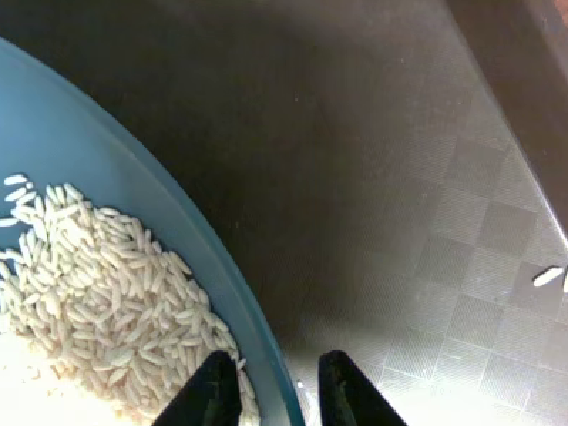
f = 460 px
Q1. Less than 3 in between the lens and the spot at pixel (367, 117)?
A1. No

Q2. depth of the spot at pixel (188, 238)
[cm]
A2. Approximately 11 cm

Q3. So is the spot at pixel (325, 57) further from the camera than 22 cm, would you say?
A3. No

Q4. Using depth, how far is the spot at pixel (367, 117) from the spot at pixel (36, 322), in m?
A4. Approximately 0.10 m

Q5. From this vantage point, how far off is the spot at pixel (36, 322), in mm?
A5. Approximately 119 mm

